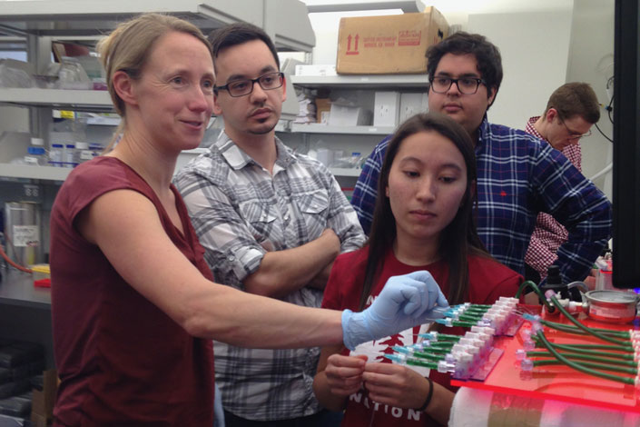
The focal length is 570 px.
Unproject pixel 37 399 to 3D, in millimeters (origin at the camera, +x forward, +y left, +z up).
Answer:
(2605, 1291, -849)

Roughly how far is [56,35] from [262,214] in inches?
82.6

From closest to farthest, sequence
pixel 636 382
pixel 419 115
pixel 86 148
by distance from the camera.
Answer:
pixel 636 382
pixel 419 115
pixel 86 148

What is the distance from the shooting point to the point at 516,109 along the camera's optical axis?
4355 mm

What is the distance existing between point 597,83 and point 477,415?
5.33 meters

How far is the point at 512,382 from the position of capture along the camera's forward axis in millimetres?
592

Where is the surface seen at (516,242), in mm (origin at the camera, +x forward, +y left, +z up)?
(1596, -549, -80)

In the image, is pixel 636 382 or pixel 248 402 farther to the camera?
pixel 248 402

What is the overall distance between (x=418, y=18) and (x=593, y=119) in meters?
1.38

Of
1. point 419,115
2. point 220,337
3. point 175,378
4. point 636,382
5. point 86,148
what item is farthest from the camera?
point 86,148

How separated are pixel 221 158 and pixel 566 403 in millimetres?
1087

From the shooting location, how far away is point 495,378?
1.98ft

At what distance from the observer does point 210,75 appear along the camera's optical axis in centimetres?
119

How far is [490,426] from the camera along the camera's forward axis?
620 mm

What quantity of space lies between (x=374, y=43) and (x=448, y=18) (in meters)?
1.32

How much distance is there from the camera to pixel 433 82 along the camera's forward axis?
1701mm

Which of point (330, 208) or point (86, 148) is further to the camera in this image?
point (86, 148)

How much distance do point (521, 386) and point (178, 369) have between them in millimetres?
708

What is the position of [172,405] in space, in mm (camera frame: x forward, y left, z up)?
(1078, 278, -363)

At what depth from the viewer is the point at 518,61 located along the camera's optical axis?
4.32 meters

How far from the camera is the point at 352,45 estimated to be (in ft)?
13.6

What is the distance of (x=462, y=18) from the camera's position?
197 inches

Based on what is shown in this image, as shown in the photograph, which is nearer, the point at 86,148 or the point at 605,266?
the point at 605,266
